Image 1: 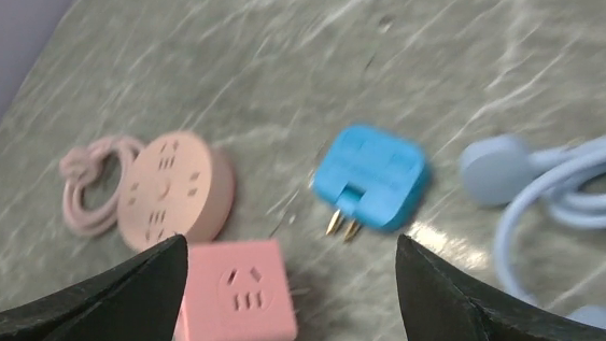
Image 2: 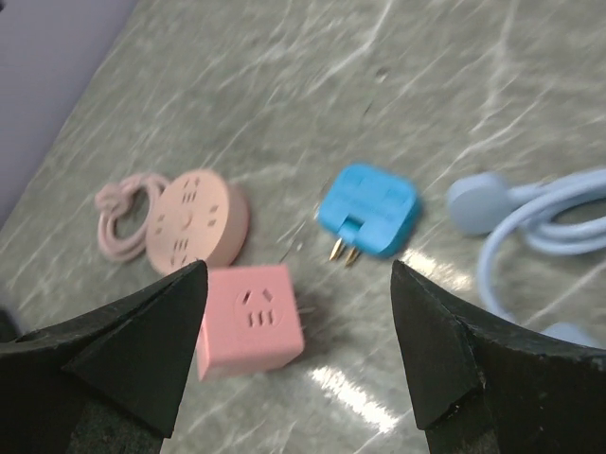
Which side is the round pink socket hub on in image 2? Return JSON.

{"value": "left"}

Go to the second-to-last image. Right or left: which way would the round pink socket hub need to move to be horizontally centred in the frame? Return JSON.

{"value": "right"}

